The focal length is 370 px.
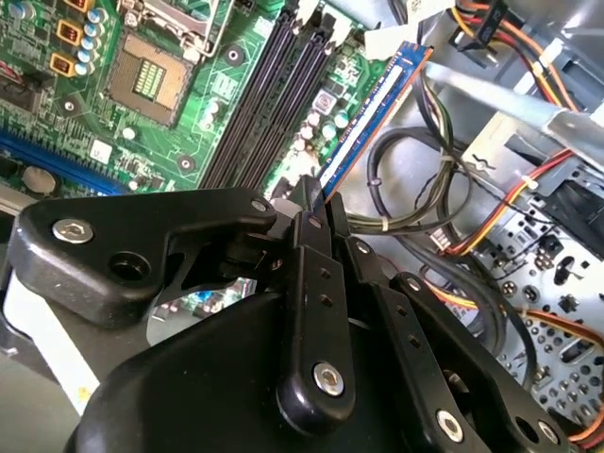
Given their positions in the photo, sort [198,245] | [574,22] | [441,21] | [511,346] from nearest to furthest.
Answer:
[198,245] → [574,22] → [441,21] → [511,346]

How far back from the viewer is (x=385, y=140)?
245 millimetres

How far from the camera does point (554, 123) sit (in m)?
0.102

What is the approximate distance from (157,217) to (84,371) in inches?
1.41

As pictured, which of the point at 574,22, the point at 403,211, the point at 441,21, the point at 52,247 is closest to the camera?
the point at 52,247

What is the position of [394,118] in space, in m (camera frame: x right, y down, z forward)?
(0.062, -0.071, 0.245)

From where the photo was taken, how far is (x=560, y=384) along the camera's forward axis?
20.4 centimetres

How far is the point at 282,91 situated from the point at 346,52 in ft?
0.140

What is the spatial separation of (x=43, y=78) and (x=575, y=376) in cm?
34.6

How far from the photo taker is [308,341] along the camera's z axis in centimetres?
6.9

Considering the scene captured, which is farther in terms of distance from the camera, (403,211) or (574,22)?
(403,211)

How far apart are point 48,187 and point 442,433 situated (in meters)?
0.274

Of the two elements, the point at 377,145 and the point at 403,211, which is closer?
the point at 377,145

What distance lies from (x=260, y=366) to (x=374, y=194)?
0.194 meters

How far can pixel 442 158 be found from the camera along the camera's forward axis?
0.210 metres

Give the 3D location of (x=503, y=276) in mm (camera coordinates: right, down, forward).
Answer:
(134, 33, 245)

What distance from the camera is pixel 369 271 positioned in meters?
0.115

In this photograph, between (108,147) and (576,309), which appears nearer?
(576,309)

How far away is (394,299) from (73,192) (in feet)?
0.801

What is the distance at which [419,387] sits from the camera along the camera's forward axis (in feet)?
0.233

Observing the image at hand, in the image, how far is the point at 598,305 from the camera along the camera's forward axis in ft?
0.661

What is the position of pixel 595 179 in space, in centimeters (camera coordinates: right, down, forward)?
(17.1, -2.7, 21.4)

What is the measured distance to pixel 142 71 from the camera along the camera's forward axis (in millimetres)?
217
